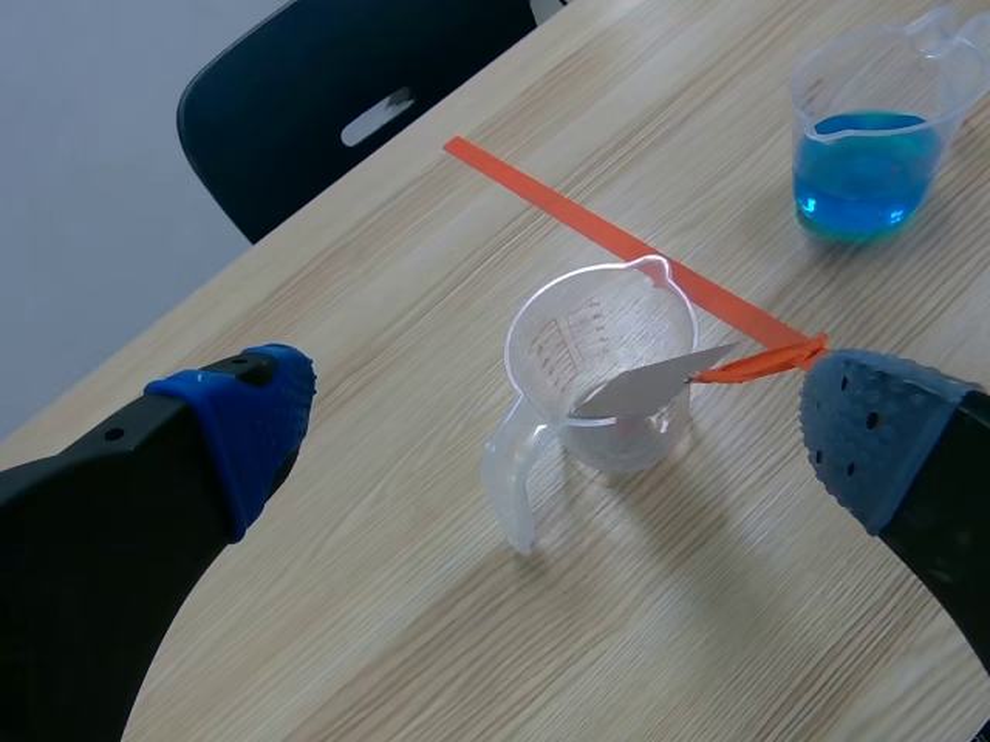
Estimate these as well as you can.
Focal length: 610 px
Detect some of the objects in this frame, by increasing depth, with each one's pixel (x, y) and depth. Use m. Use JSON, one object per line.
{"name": "clear plastic measuring cup", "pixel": [588, 326], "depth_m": 0.342}
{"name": "orange tape strip", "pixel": [749, 319], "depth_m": 0.375}
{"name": "measuring cup with blue liquid", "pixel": [879, 110], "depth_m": 0.384}
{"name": "black chair", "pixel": [260, 127], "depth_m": 0.675}

